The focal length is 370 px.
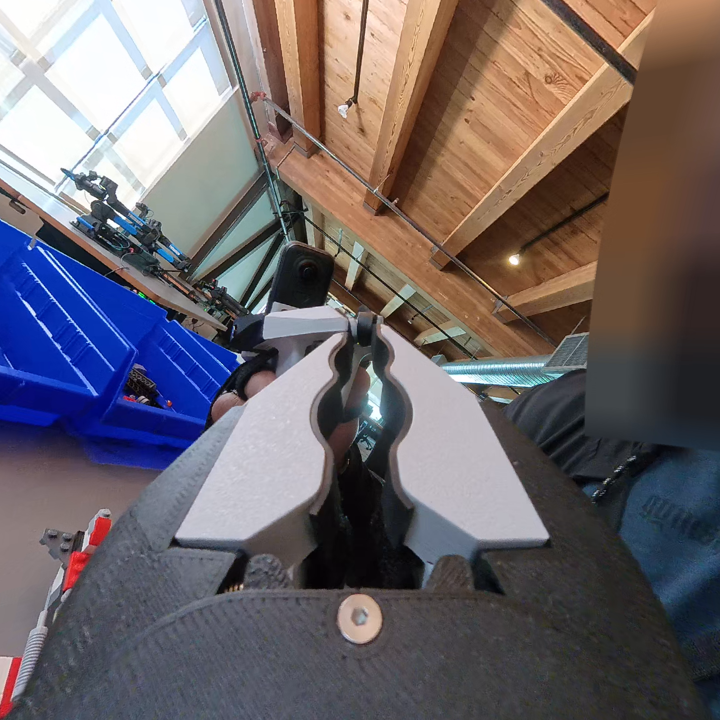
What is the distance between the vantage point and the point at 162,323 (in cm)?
64.6

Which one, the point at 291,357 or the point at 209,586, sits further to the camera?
the point at 291,357

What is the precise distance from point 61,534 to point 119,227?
245.1 cm

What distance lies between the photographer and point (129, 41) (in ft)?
9.536

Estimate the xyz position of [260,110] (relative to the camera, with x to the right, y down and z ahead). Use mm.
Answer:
(-1253, -3117, 4728)

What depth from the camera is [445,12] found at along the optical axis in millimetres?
2457

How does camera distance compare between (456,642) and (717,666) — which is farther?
(717,666)

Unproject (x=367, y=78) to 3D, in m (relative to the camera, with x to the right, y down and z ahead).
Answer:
(0.074, -2.704, 3.647)

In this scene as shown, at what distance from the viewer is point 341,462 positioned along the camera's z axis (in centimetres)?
28.8

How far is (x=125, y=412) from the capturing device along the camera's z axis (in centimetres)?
36.5

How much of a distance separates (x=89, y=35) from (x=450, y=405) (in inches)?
154.79

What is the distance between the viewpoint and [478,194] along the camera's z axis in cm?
389.9

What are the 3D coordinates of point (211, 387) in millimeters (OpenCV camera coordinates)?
(-232, 46, 568)

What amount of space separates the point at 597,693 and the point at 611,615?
1.4cm

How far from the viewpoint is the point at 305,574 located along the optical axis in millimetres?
262

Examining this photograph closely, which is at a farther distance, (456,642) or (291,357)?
(291,357)

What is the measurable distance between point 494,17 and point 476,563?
3.380m

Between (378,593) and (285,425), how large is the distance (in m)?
0.044

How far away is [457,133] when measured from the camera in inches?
135.50

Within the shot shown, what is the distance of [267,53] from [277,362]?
193.30 inches

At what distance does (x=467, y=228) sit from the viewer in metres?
4.058
